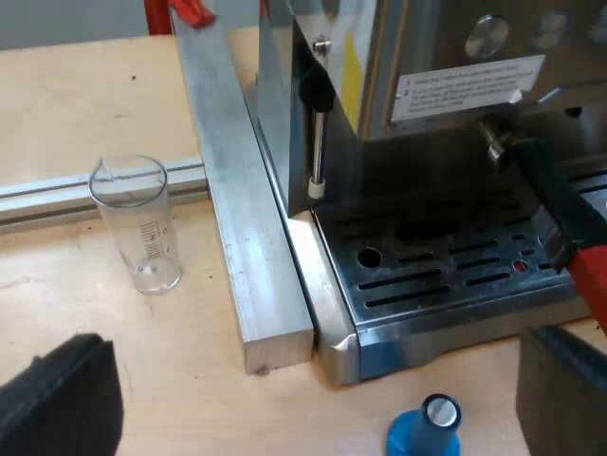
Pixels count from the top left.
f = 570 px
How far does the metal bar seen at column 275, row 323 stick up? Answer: around 2.0 inches
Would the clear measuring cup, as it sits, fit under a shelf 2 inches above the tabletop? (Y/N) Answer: N
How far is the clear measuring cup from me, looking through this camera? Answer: around 17.1 inches
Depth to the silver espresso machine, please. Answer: around 17.7 inches
